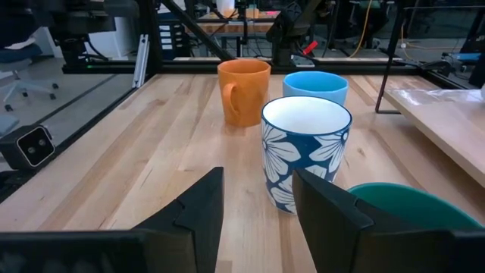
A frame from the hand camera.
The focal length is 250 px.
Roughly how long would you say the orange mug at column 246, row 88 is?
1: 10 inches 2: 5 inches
2
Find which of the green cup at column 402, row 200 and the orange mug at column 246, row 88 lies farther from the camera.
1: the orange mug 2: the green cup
1
